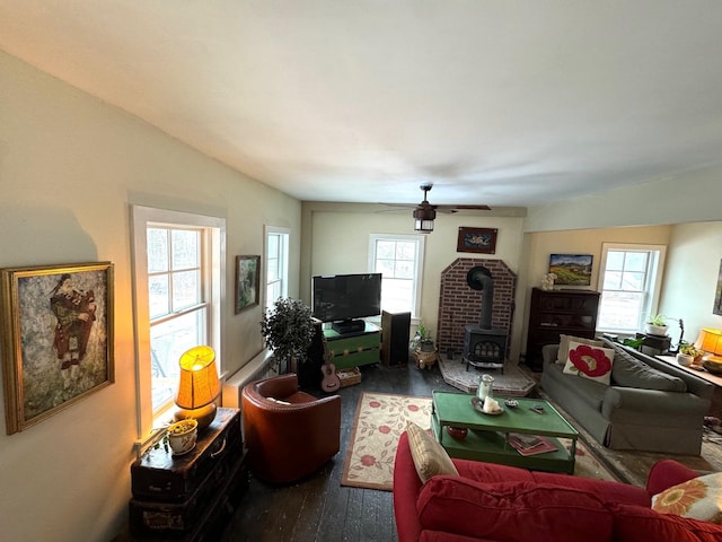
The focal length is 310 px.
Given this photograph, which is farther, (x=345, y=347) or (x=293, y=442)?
(x=345, y=347)

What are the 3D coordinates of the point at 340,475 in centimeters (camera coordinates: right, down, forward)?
(-17, 166, 253)

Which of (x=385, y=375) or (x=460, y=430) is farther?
(x=385, y=375)

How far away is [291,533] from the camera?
6.61ft

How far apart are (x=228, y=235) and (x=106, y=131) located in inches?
49.3

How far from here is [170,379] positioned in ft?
7.22

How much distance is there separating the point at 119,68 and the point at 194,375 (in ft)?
5.15

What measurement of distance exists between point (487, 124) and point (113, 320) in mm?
2084

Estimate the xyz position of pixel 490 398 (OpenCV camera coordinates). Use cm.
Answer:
(116, 114, 278)

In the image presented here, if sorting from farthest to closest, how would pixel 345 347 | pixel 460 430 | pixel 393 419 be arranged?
1. pixel 345 347
2. pixel 393 419
3. pixel 460 430

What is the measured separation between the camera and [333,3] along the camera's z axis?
0.78m

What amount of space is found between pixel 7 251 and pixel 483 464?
2.69 meters

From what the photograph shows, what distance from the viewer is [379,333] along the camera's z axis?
15.1 feet

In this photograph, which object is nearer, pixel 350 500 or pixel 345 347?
pixel 350 500

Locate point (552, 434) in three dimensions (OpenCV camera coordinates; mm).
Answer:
(1507, 1284, 2447)

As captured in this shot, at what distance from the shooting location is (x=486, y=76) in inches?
42.9

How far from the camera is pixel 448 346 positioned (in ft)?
17.1

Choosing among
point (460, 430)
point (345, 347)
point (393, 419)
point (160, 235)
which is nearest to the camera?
point (160, 235)

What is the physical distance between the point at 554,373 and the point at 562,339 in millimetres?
435

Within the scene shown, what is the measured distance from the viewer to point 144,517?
1657mm

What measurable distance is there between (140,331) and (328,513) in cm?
175

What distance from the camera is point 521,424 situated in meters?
2.56

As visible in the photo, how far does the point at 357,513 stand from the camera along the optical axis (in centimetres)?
219
